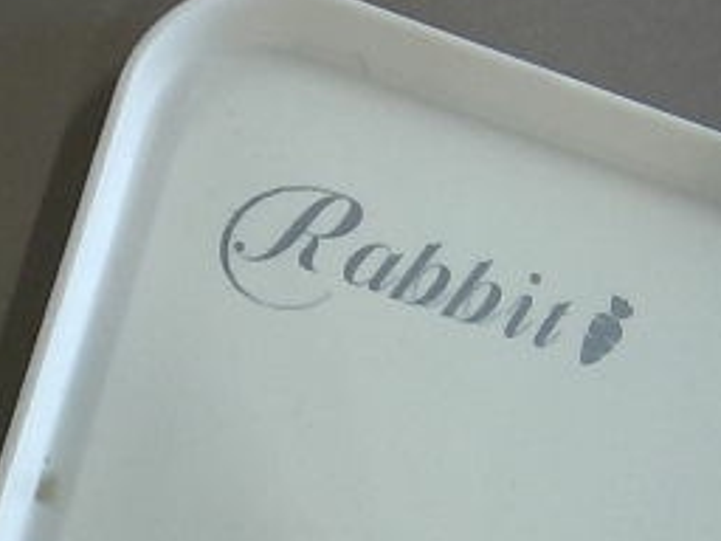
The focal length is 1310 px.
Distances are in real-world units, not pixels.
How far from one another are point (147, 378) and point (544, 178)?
0.318 feet

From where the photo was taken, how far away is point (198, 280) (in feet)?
0.840

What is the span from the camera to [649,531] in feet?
0.904

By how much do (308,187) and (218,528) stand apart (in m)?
0.072

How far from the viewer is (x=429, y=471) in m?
0.262

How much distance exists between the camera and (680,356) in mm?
289

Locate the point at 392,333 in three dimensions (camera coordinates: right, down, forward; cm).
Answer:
(0.6, 1.3, 26.7)

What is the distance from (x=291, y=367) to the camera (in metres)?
0.258

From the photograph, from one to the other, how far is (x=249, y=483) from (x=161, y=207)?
0.057 m

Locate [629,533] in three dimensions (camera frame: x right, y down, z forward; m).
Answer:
(0.054, 0.054, 0.274)

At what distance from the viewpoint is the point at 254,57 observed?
271 millimetres

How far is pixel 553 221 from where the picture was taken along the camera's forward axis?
0.286 metres

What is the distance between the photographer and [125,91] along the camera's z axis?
0.251m

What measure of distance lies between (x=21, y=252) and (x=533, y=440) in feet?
0.360

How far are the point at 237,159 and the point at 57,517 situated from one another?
0.264 ft

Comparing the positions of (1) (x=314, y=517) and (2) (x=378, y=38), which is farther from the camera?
(2) (x=378, y=38)

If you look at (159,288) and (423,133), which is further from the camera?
(423,133)

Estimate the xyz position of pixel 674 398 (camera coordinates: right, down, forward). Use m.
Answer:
(0.065, 0.027, 0.286)

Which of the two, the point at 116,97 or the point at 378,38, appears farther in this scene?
the point at 378,38

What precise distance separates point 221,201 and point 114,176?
2.3 cm

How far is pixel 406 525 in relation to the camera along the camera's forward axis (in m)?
0.258
